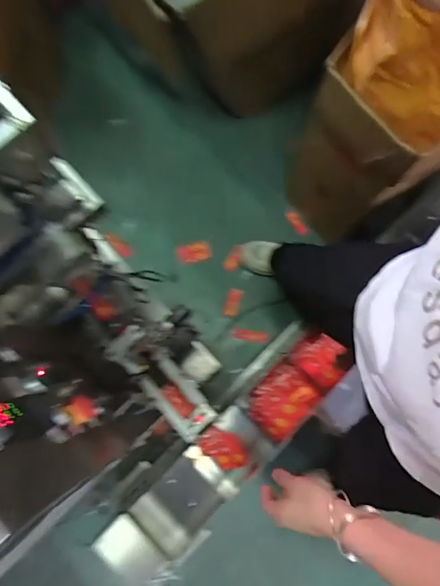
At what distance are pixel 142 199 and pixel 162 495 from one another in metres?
0.921

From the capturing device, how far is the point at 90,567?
3.577ft

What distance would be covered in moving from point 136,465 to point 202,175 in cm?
87.2

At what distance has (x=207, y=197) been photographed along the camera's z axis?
4.348ft

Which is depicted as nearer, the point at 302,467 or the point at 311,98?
the point at 302,467

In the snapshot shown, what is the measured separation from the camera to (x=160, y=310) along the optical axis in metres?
1.115

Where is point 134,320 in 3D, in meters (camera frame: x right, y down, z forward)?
(-0.187, 0.061, 0.863)

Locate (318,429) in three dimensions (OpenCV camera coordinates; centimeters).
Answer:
(30.1, 41.8, 116.7)

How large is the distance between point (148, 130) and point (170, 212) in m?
0.270

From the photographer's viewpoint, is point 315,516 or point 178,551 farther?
point 178,551

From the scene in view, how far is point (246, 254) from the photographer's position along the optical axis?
1245 millimetres

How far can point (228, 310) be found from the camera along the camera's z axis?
4.180 ft

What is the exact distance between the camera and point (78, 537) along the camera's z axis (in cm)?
110.2

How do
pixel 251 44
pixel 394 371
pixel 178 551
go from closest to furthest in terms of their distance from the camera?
pixel 394 371 → pixel 178 551 → pixel 251 44

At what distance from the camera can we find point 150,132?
1.232 metres

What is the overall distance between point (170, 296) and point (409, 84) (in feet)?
2.832

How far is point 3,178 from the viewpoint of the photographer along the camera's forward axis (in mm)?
454

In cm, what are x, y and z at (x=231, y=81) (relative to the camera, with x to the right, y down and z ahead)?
(3.6, -62.0, 115.6)

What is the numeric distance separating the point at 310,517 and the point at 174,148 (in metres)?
1.091

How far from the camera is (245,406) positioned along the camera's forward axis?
867 millimetres

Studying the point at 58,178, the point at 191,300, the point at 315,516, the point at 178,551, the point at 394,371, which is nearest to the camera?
the point at 394,371

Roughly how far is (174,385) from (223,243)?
29.28 inches
